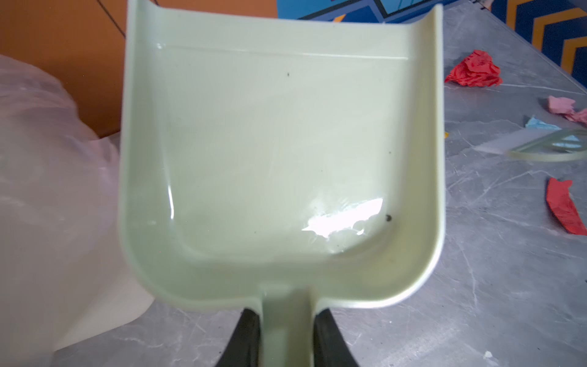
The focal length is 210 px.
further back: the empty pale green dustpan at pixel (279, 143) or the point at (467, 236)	point at (467, 236)
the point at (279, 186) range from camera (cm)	10.8
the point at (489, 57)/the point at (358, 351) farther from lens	point at (489, 57)
